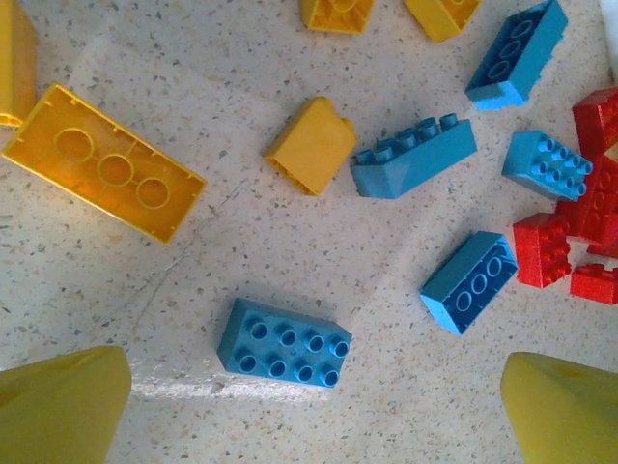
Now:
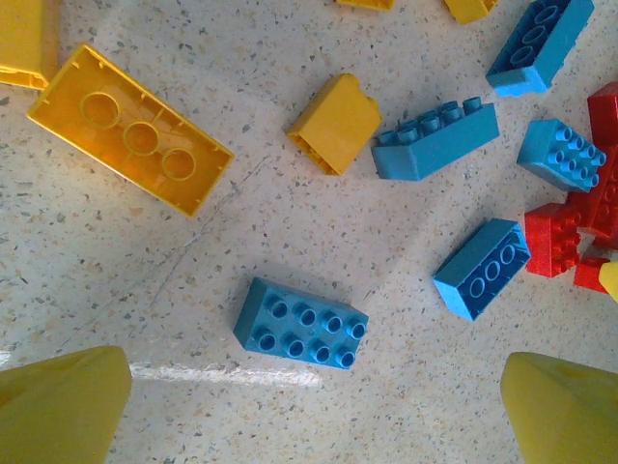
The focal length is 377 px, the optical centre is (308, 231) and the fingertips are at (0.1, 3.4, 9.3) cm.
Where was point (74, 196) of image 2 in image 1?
[54, 227]
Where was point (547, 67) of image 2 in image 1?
[522, 81]
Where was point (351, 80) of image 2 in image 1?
[325, 103]
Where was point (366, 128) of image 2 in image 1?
[341, 148]
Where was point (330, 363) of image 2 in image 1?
[314, 382]
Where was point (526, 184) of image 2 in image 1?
[513, 195]
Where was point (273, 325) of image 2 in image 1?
[253, 347]
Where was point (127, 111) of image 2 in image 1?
[102, 144]
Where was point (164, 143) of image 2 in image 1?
[138, 173]
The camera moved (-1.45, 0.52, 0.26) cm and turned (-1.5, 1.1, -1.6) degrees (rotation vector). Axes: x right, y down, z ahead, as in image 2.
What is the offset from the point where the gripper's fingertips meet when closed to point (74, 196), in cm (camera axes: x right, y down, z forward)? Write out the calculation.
In image 1: (54, 227)
Lens distortion: small
Without the rotation = (54, 227) rotated by (1.5, -1.1, 1.6) degrees = (43, 210)
Shift in x = 43 - 74 = -31 px
Pixels from centre = 43 - 308 = -265 px
Depth = (focal length · move right - pixels from centre · move ahead) / shift = (377 · (-1.45) - (-265) · 0.26) / (-31) = (-546.65 - (-68.9)) / (-31) = -477.75 / (-31) = 15.4 cm
Right of the camera = (x - centre x) · depth / focal length = (74 - 308) · 15.4 / 377 = -9.6 cm
Down from the camera = (y - centre y) · depth / focal length = (196 - 231) · 15.4 / 377 = -1.4 cm
From the fingertips = (right, down, depth) - fingertips = (-9.6, -1.4, 15.4) - (0.1, 3.4, 9.3) = (-9.7, -4.8, 6.1) cm
Is that point where the fingertips would close? no
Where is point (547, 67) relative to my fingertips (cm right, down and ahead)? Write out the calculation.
In image 1: (522, 81)
Lens distortion: small
Without the rotation = (522, 81) rotated by (1.5, -1.1, 1.6) degrees = (519, 77)
Shift in x = 519 - 547 = -28 px
Pixels from centre = 519 - 308 = 211 px
Depth = (focal length · move right - pixels from centre · move ahead) / shift = (377 · (-1.45) - 211 · 0.26) / (-28) = (-546.65 - 54.86) / (-28) = -601.51 / (-28) = 21.5 cm
Right of the camera ≈ 13.8 cm
Down from the camera ≈ -9.5 cm
From the fingertips = (right, down, depth) - fingertips = (13.8, -9.5, 21.5) - (0.1, 3.4, 9.3) = (13.7, -12.9, 12.2) cm
Is that point where the fingertips would close? no
